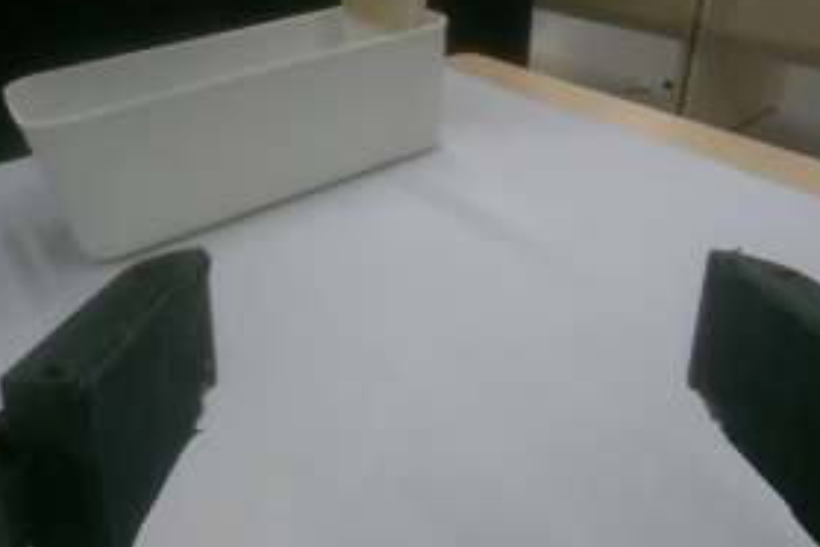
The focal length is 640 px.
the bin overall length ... 26 cm
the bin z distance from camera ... 38 cm
